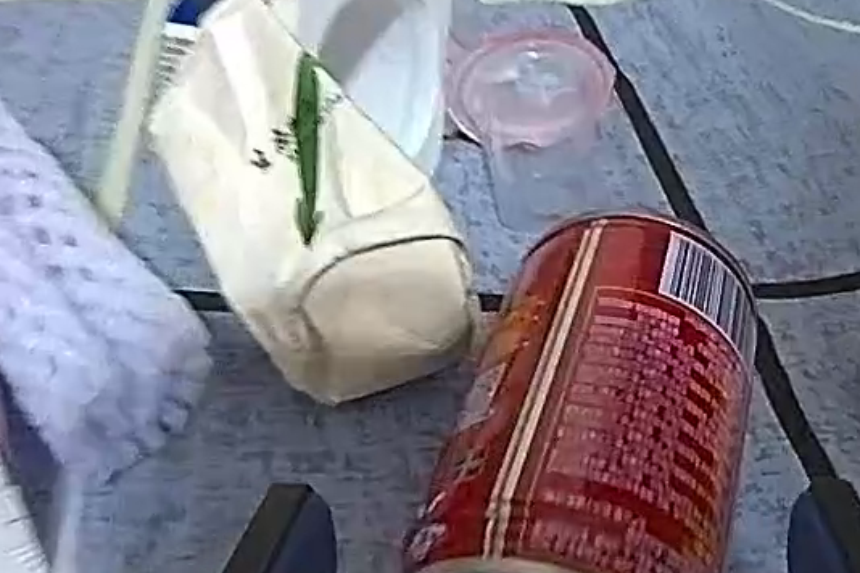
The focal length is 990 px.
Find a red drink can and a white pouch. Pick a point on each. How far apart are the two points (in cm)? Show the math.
Red drink can: pixel (588, 453), depth ≈ 14.4 cm
White pouch: pixel (322, 226), depth ≈ 19.2 cm
Gap in the image plane ≈ 6.2 cm
Depth gap = 19.2 − 14.4 = 4.8 cm
Distance = √(gap in the image plane² + depth gap²) = √(6.2² + 4.8²) = 7.8 cm
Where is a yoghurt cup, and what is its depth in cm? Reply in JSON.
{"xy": [387, 24], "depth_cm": 24.7}
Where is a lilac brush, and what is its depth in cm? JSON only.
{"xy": [42, 235], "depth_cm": 18.1}
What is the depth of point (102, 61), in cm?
29.5
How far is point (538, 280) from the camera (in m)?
0.184
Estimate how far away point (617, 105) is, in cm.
31.5
